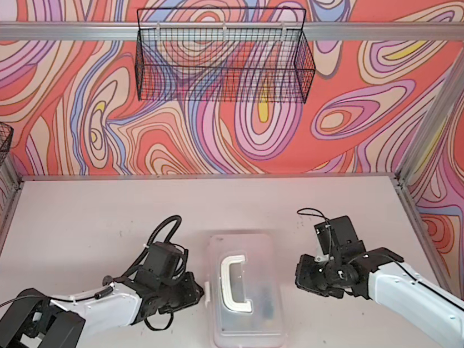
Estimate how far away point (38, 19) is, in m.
0.922
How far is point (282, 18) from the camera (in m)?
0.936
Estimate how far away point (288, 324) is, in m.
0.929
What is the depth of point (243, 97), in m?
1.090
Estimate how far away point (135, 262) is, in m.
0.779
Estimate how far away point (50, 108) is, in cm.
110.0
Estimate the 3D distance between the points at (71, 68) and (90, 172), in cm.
34.3
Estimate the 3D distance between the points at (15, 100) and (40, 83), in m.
0.094
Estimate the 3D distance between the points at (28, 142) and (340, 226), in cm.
89.7
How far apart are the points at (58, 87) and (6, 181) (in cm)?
36.3
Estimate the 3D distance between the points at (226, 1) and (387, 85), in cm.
48.2
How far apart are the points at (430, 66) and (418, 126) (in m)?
0.192
